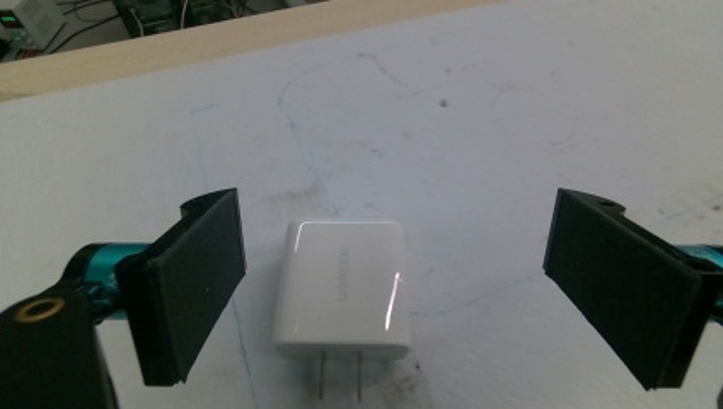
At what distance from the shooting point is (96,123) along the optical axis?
21.1 centimetres

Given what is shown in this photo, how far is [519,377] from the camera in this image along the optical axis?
5.57 inches

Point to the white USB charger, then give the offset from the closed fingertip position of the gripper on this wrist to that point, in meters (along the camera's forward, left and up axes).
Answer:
(343, 287), offset (0.016, 0.016, -0.022)

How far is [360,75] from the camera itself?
24.1 centimetres

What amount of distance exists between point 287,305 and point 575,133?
0.192 m

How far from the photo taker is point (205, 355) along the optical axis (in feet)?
0.470

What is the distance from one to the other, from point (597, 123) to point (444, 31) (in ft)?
0.408

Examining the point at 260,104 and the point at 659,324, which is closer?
the point at 659,324

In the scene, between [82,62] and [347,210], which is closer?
[347,210]

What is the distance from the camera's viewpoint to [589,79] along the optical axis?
0.245 metres

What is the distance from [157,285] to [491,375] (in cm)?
12.6

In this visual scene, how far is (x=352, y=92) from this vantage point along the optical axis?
0.759 ft

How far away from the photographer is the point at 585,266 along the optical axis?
0.293 feet

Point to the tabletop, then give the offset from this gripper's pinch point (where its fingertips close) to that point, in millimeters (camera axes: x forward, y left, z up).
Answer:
(478, 120), offset (107, -60, 58)

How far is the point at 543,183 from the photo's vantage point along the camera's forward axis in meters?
0.195

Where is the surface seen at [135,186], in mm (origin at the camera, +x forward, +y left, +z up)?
(187, 115, 9)

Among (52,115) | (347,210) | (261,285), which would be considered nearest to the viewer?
(261,285)

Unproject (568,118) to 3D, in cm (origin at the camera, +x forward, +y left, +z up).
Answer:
(22.3, -12.5, 5.2)

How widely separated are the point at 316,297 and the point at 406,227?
0.216 feet
